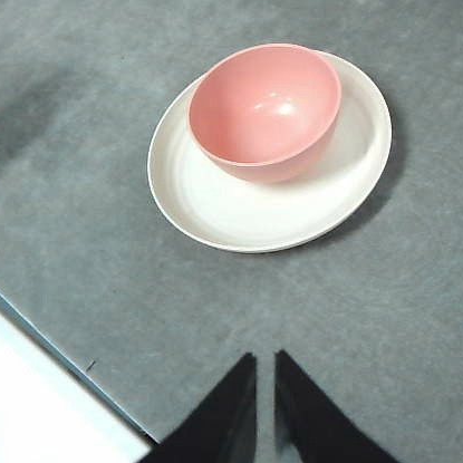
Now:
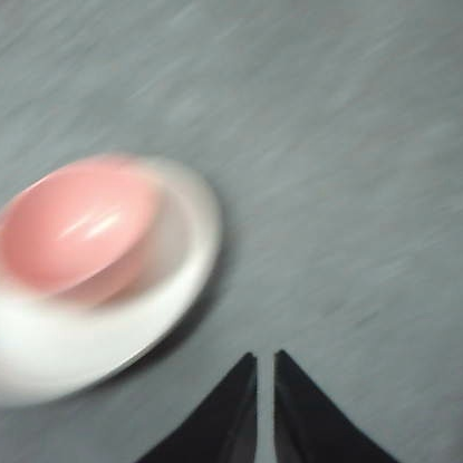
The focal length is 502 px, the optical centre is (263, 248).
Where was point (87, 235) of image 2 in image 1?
[272, 116]
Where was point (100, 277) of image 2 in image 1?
[293, 160]
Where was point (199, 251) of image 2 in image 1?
[377, 151]
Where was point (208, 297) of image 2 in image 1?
[378, 196]
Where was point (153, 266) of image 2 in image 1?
[329, 156]
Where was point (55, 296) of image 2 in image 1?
[250, 169]
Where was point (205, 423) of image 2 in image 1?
on the gripper
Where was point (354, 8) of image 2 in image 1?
out of view
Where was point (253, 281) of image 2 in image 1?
[426, 191]
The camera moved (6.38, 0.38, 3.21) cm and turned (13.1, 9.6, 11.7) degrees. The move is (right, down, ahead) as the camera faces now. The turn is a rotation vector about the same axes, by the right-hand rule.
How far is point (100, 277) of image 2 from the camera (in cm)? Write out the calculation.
Match in image 1: (293, 160)
Lens distortion: small
Corrected for the turn = (293, 160) rotated by (-13.1, -9.6, -11.7) degrees = (202, 279)
Shift in x = 202 - 100 = 102 px
Pixels from centre = 202 - 263 = -61 px
Depth = (focal length · move right - pixels from centre · move ahead) / shift = (502 · 6.38 - (-61) · 3.21) / 102 = (3202.76 - (-195.81)) / 102 = 3398.57 / 102 = 33.3 cm
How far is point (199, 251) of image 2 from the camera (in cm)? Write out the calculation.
Match in image 1: (377, 151)
Lens distortion: small
Corrected for the turn = (377, 151) rotated by (-13.1, -9.6, -11.7) degrees = (280, 256)
Shift in x = 280 - 199 = 81 px
Pixels from centre = 280 - 263 = 17 px
Depth = (focal length · move right - pixels from centre · move ahead) / shift = (502 · 6.38 - 17 · 3.21) / 81 = (3202.76 - 54.57) / 81 = 3148.19 / 81 = 38.9 cm
